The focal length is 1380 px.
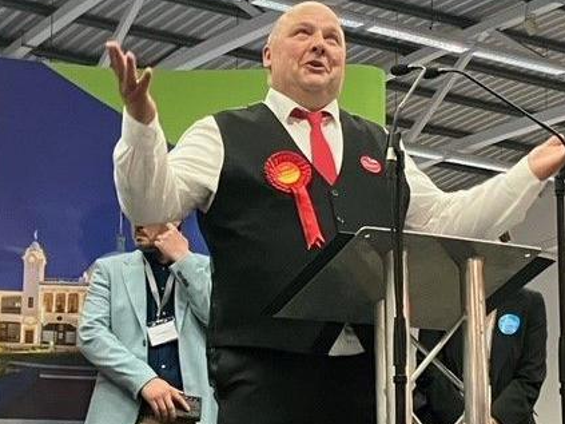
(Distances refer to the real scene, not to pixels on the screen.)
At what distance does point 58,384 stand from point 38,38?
6.81 m

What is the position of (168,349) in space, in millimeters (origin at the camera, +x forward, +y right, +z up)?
(4680, -385, -467)

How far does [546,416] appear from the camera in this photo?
669 inches

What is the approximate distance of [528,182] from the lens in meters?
2.46

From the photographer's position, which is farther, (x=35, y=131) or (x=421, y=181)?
(x=35, y=131)

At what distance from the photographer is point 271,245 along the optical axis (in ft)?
7.94

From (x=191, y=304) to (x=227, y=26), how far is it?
7.40 metres

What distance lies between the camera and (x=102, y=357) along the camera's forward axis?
4.66 metres

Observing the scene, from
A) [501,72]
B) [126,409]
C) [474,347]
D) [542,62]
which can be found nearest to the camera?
[474,347]

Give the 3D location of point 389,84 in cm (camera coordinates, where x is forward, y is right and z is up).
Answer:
(1349, 104, 124)

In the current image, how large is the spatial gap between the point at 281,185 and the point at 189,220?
2795 mm

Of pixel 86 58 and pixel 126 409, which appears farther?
pixel 86 58

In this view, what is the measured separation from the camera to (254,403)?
2.39 metres

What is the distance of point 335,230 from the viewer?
2.46 meters

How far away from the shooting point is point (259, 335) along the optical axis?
7.83ft

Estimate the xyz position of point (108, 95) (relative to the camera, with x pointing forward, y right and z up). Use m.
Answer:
(5.25, -0.66, 0.44)

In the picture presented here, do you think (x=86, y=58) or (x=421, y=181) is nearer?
(x=421, y=181)

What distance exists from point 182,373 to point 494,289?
2.32 metres

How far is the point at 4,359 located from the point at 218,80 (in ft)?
4.37

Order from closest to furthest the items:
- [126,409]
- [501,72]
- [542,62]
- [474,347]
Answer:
[474,347] → [126,409] → [542,62] → [501,72]

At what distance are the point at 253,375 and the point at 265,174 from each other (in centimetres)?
36

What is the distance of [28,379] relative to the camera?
4.91 m

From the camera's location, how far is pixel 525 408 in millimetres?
4417
